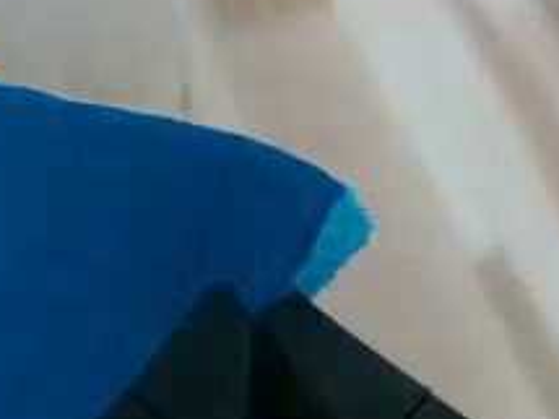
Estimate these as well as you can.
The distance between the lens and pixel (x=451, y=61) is 26 centimetres.
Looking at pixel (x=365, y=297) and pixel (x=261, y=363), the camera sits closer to pixel (x=261, y=363).
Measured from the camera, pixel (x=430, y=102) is 25 centimetres away.
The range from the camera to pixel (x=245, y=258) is 11 centimetres.
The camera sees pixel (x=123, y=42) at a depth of 26 centimetres.
